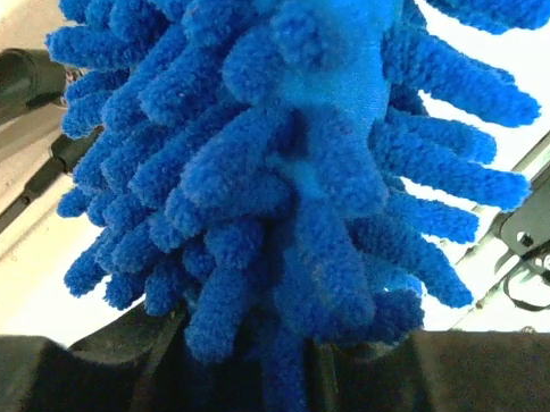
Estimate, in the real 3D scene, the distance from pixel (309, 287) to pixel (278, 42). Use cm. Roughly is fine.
4 centimetres
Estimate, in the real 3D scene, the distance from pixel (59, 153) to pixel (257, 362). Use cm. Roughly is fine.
23 centimetres
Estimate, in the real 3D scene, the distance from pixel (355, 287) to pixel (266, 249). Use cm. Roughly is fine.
2 centimetres
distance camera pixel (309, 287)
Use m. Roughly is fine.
0.08 metres
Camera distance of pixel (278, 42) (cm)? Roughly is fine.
7 centimetres
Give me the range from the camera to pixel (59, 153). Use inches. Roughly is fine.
11 inches
